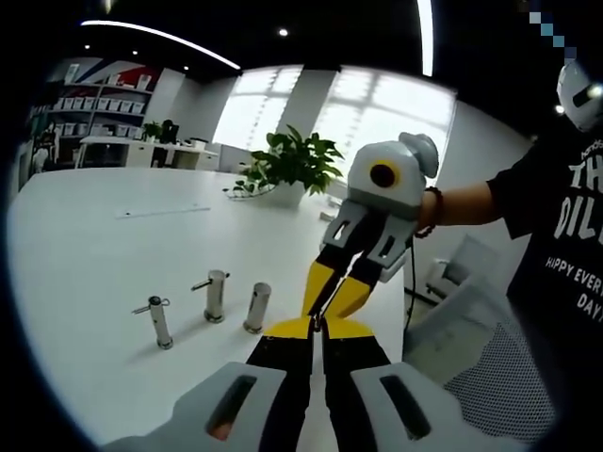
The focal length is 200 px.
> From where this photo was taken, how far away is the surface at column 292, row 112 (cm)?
Close to 275.9 cm.
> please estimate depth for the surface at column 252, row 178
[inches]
I'd say 30.6 in.
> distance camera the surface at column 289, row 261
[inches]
Estimated at 16.6 in.
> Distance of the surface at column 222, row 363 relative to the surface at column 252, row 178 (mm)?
Just about 733 mm.
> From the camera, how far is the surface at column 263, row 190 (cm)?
86.3 cm from the camera.
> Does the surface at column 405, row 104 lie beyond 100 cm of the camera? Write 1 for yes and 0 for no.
1
